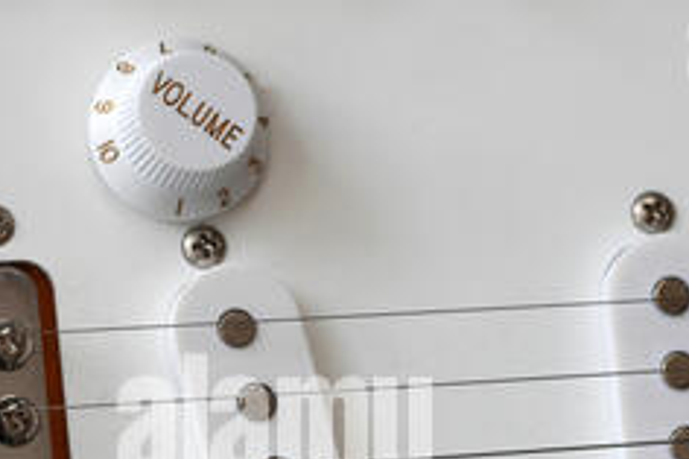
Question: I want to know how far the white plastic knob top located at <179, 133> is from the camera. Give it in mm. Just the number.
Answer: 416

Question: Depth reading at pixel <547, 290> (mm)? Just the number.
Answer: 432

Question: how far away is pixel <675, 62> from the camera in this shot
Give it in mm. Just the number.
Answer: 439

